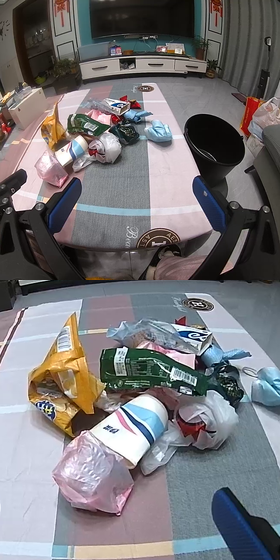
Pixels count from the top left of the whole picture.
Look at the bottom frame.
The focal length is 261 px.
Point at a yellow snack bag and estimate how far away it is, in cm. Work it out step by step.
Location: (62, 382)
Endpoints: (45, 356), (100, 395)
Apparent span = √((100 - 45)² + (395 - 356)²) = 67 px
Real span ≈ 8.1 cm
Distance from the camera = focal length × real span / apparent span = 261 × 8.1 / 67 = 31.6 cm
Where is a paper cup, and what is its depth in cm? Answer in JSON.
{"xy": [134, 427], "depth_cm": 28.6}
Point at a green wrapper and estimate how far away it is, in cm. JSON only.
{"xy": [149, 368], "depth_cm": 29.7}
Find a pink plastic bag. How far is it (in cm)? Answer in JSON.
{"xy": [91, 476], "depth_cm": 23.7}
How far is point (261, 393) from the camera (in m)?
0.33
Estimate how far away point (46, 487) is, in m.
0.29
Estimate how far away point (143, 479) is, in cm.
29.2
